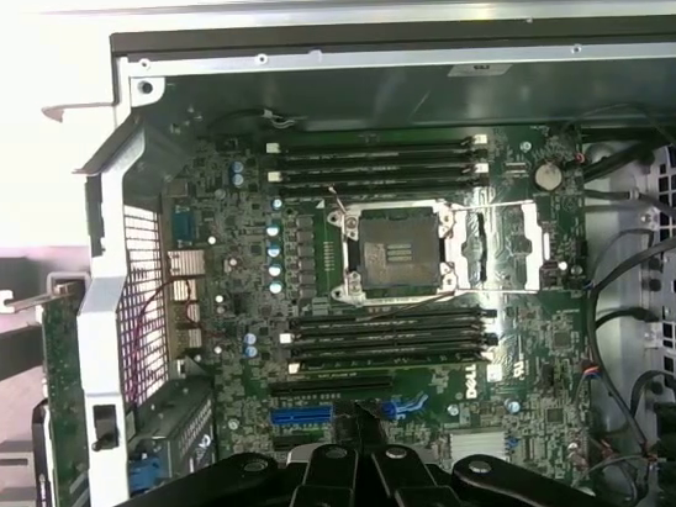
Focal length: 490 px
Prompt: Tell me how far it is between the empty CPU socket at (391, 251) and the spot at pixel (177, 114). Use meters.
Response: Roughly 0.18m in a straight line.

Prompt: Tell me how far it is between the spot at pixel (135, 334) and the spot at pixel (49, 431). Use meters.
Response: Roughly 0.10m in a straight line.

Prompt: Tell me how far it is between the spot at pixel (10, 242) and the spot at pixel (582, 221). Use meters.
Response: Roughly 0.44m in a straight line.

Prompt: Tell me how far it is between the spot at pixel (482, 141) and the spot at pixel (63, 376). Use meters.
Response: Roughly 0.32m in a straight line.

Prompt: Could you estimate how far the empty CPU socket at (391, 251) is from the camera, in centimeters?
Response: Approximately 36cm.

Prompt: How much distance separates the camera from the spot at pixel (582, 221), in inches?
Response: Estimated at 14in.

